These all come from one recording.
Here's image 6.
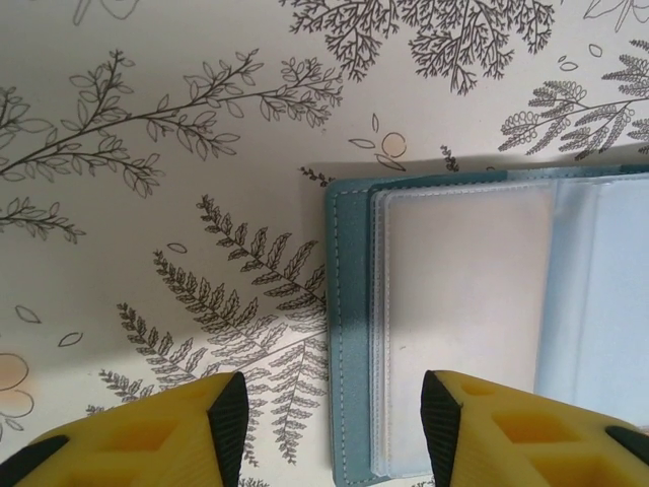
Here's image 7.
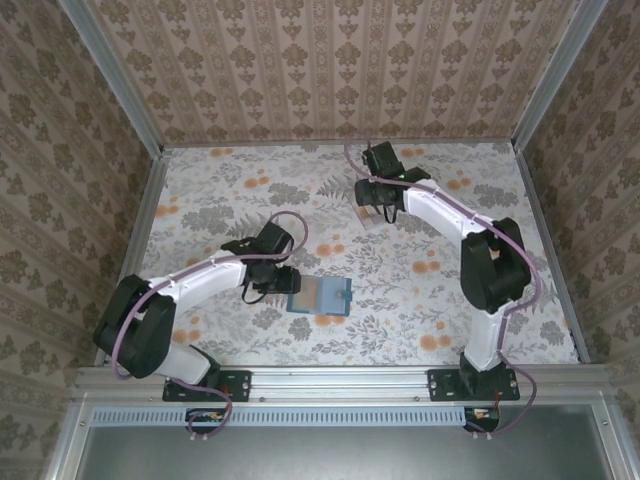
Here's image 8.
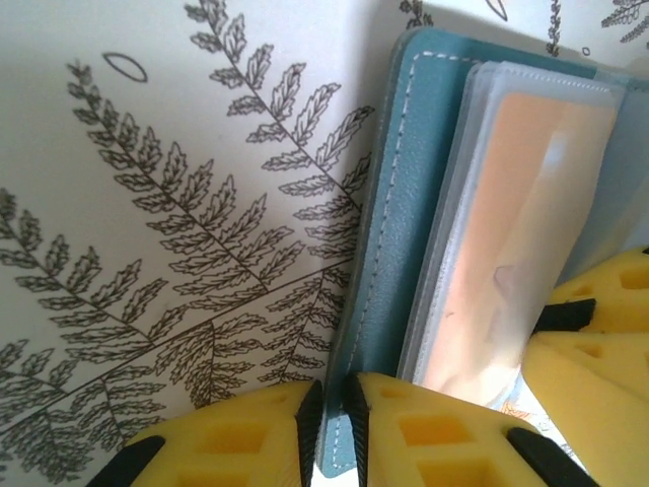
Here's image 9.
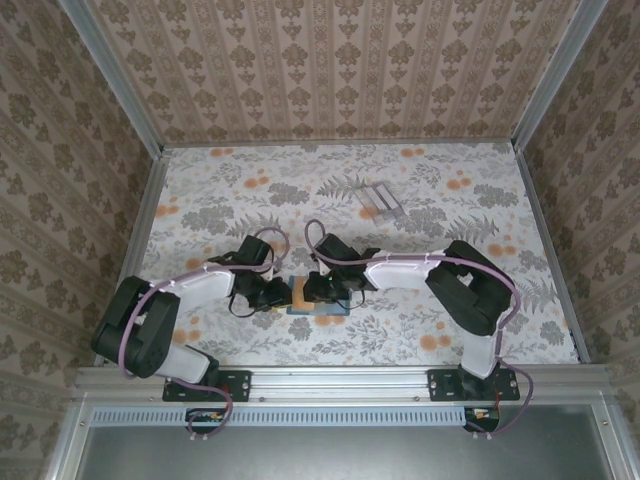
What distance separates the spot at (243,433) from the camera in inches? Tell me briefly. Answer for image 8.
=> Roughly 2.8 in.
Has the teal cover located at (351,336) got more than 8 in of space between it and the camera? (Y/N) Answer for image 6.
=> N.
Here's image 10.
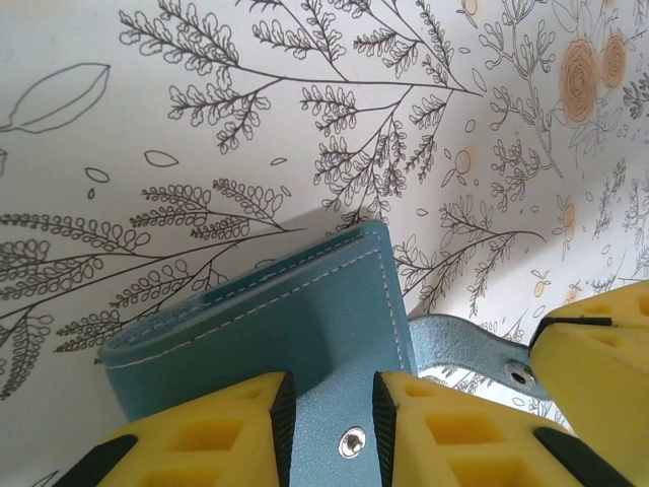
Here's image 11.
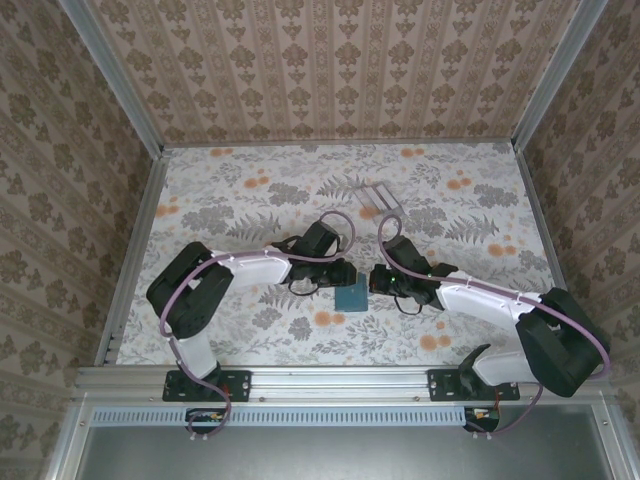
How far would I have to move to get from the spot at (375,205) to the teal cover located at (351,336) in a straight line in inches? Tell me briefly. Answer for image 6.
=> Roughly 1.6 in in a straight line.
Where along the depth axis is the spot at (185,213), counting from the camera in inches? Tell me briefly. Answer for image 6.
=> Its depth is about 4.2 in.
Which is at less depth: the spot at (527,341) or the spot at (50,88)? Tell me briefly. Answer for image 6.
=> Closer: the spot at (50,88)
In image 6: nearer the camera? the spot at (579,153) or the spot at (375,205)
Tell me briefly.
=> The spot at (375,205) is in front.
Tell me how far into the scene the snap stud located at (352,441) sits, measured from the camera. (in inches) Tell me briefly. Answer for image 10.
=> Roughly 4.3 in.
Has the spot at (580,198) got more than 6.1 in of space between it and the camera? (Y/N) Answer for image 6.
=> N.
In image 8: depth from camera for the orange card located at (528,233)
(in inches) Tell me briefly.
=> Somewhere near 3.5 in.
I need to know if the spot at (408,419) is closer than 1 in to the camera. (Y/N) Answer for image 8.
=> N.
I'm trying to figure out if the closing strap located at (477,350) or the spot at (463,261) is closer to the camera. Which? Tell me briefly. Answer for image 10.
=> That would be the closing strap located at (477,350).
